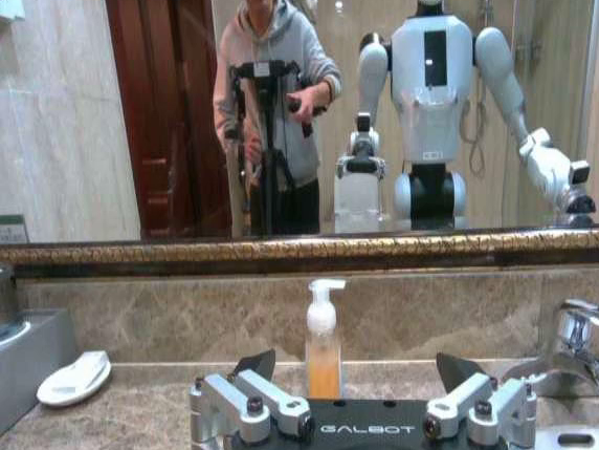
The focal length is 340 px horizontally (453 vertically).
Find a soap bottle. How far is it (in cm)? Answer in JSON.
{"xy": [322, 346], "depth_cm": 35.6}
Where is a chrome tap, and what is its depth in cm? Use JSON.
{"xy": [567, 370], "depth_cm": 34.5}
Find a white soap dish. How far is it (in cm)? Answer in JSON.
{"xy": [70, 385], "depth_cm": 41.1}
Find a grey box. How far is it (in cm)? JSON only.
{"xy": [36, 351], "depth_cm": 41.8}
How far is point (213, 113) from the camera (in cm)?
137.9
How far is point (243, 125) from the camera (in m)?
1.170
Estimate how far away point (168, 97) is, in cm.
132.5
